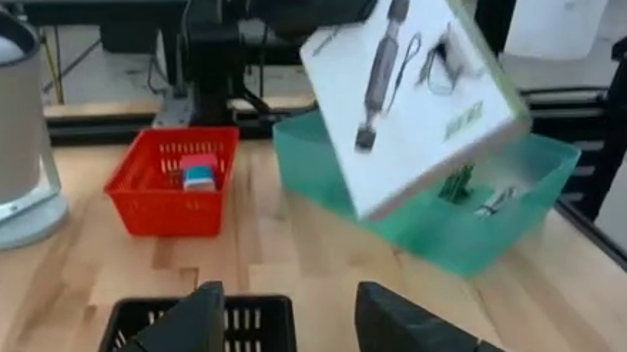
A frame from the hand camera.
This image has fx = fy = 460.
Lining my fingers up with the white-and-green cardboard card-reader box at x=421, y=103 takes a sideways move of 2.5 inches to the right.
To be level with the teal bin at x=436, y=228, the gripper must still advance 10.3 inches.
The horizontal offset in the image from the tool tip to the teal bin is 5.7 inches to the right.
According to the wrist camera, the white-and-green cardboard card-reader box sits relative to the claw's center line at 1.4 inches up.
